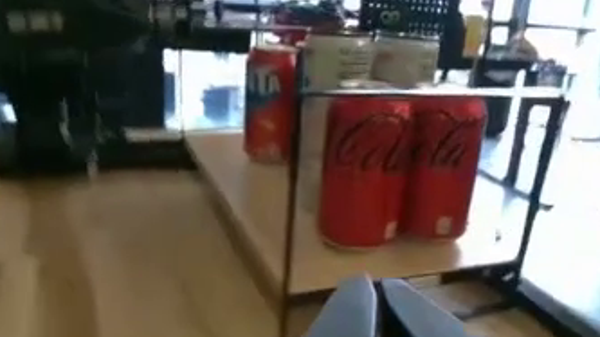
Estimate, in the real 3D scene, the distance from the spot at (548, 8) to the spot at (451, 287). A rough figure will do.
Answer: Measured in 3D, the distance from the spot at (548, 8) to the spot at (451, 287) is 4.17 m.
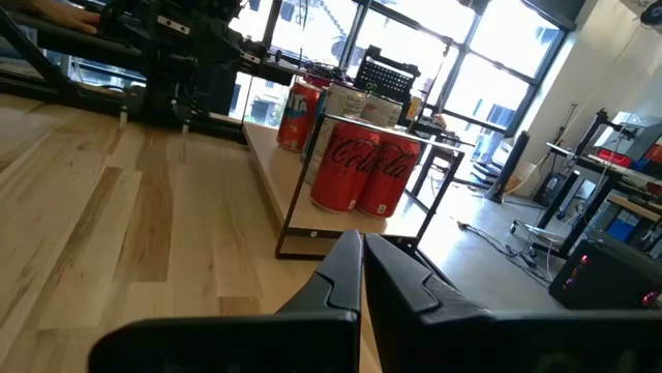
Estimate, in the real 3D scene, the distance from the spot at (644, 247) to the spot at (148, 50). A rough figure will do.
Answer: Measured in 3D, the distance from the spot at (644, 247) to the spot at (148, 50) is 3.67 m.
